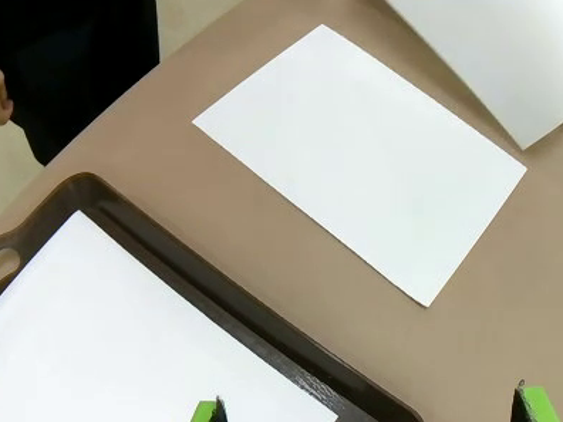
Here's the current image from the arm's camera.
* **the paper located at (398,179) span:** 29.6 cm
* **lens-to-paper located at (398,179) distance:** 51.0 cm
* **Euclidean distance the white sheet located at (74,390) to the paper located at (398,179):** 36.2 cm
